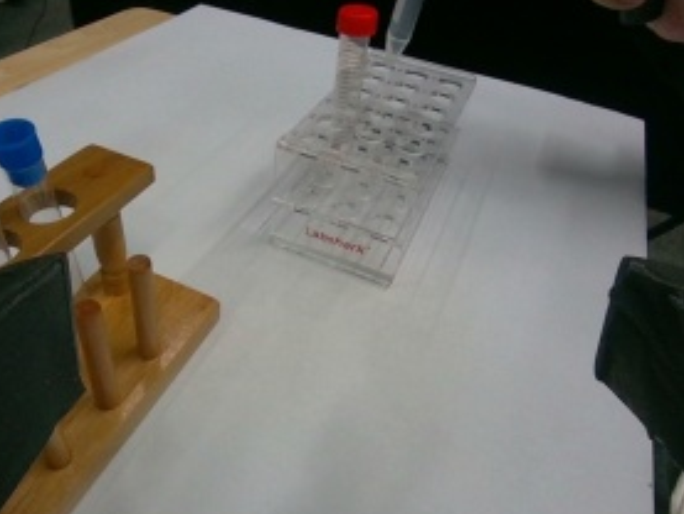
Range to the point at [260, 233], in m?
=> 0.336 meters.
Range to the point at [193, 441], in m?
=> 0.227 meters.
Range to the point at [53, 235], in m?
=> 0.186 meters.
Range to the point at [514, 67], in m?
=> 1.030 meters.
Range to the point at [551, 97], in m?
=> 0.549 meters.
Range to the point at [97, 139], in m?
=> 0.389 meters.
